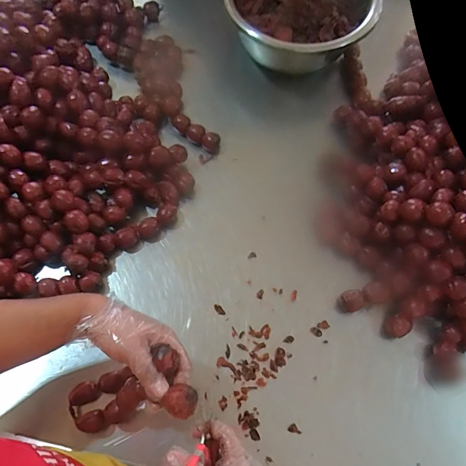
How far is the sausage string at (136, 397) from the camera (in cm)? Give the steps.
Edge pixels: (69, 413), (179, 359)
Physical size ≈ 16.1 cm
Apparent size = √((179 − 69)² + (413 − 359)²) = 123 px
Focal length ≈ 380 px
Distance = focal length × physical size ÷ apparent size = 380 × 16.1 ÷ 123 = 49.7 cm
